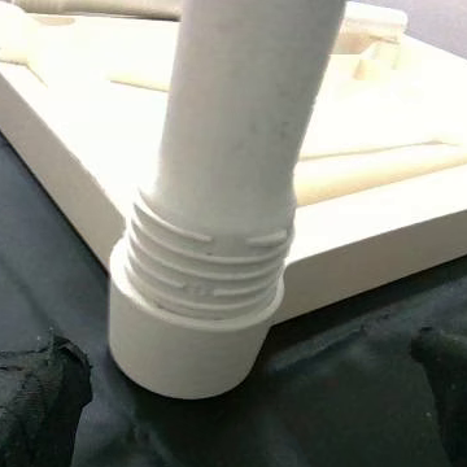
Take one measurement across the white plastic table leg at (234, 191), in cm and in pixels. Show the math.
Physical span: about 3.5 cm
Endpoints: (156, 175), (295, 205)
Apparent span = sqrt((295 - 156)^2 + (205 - 175)^2) = 142 px
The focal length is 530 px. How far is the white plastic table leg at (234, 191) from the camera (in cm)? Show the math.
Distance from the camera = focal length * physical span / apparent span = 530 * 3.5 / 142 = 13.1 cm
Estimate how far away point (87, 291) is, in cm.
20.7
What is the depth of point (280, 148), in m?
0.118
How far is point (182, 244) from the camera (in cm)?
12.9
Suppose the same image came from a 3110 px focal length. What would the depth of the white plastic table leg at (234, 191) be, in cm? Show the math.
Distance from the camera = focal length * physical span / apparent span = 3110 * 3.5 / 142 = 76.7 cm
